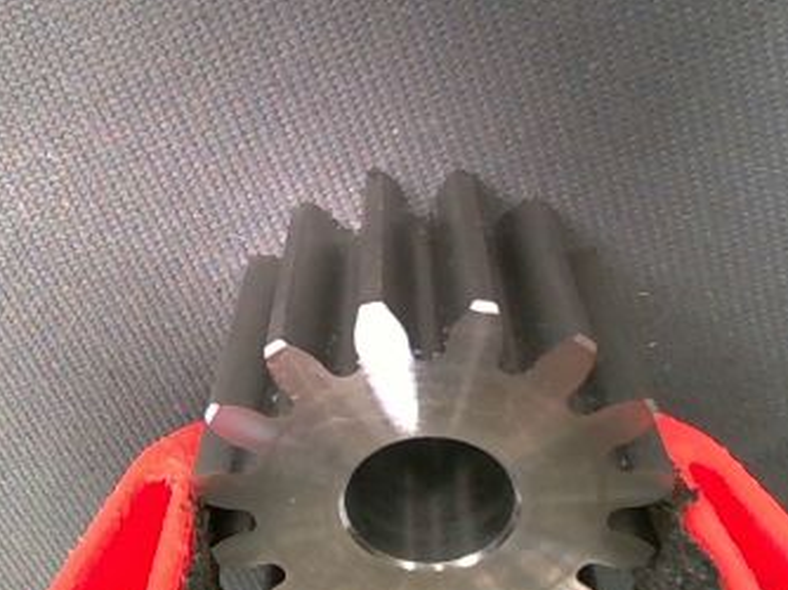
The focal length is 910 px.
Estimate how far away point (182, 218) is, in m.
0.095
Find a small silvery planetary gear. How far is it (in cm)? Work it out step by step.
Position in the image: (430, 492)
Opposite edges: (243, 512), (593, 342)
Apparent size = sqrt((593 - 243)**2 + (512 - 342)**2) = 389 px
Actual size ~ 3.4 cm
Depth = focal length * actual size / apparent size = 910 * 3.4 / 389 = 8.0 cm
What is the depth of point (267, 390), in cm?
7.8
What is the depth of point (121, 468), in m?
0.111
